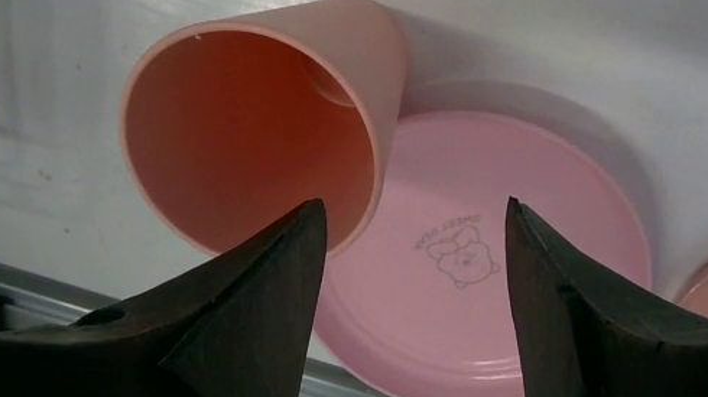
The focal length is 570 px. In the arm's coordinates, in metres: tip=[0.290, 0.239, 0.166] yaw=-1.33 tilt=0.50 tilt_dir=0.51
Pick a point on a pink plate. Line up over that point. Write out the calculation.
Pink plate: at (413, 313)
Going straight down, the gripper lands at: (468, 66)
Gap right in the picture: about -0.031 m
Gap up in the picture: about -0.159 m
Picture right, in the arm's axes = (cos(yaw), sin(yaw)) = (cos(-1.33), sin(-1.33)) = (0.238, -0.971)
Picture up, in the arm's axes = (-sin(yaw), cos(yaw)) = (0.971, 0.238)
Move = gap right * picture right + gap up * picture up = -0.031 * (0.238, -0.971) + (-0.159) * (0.971, 0.238) = (-0.162, -0.008) m
Target = tip + move = (0.290, 0.239) + (-0.162, -0.008) = (0.128, 0.231) m
Length of the move = sqrt((-0.162)^2 + (-0.008)^2) = 0.162 m
Lined up to begin with (within 0.02 m)? 0.162 >= 0.02, so no
